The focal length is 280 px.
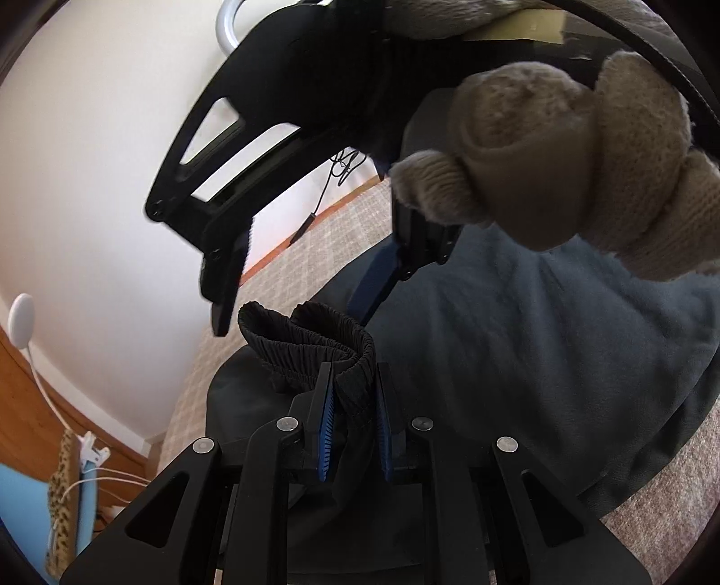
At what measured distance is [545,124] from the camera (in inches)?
1.33

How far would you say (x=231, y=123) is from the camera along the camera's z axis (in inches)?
16.77

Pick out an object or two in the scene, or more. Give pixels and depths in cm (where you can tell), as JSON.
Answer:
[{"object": "dark pants", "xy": [518, 360], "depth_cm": 10.5}, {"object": "black cable", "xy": [303, 227]}, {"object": "cream knitted glove", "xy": [563, 167]}]

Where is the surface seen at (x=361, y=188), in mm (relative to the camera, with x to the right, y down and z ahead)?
(13, -206, 488)

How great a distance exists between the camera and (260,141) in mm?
457

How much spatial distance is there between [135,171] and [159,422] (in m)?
1.096

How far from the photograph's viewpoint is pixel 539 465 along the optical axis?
0.050 metres

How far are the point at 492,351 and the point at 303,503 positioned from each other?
125 mm

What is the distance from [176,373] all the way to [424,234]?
0.958m

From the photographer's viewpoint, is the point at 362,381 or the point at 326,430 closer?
the point at 326,430

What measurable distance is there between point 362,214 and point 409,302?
0.741 ft

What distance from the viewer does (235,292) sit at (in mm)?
103

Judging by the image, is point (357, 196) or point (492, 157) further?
point (357, 196)

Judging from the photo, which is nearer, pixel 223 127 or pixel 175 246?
pixel 223 127

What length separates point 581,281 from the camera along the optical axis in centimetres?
10.7

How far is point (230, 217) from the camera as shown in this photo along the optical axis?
83 mm

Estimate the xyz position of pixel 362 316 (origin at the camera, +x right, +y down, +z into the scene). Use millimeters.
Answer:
(4, 10, 153)

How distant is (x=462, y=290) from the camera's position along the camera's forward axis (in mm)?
157
